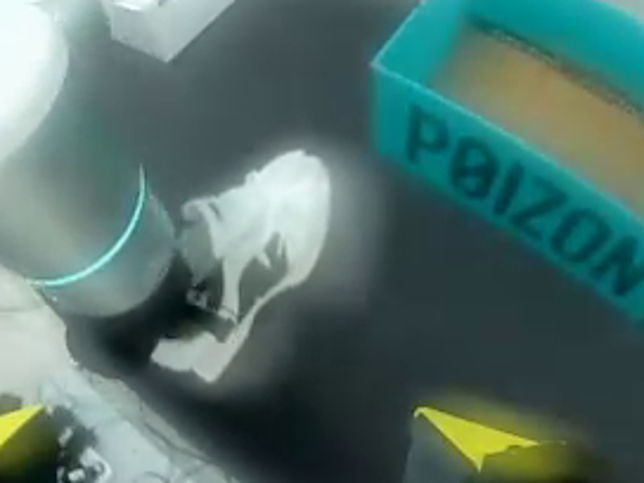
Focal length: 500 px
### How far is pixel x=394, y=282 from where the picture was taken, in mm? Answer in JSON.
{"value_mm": 555}

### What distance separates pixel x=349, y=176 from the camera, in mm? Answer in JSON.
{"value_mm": 613}

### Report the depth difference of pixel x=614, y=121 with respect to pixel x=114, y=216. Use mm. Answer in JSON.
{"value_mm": 379}

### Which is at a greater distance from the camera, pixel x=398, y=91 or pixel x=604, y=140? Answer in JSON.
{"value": "pixel x=604, y=140"}

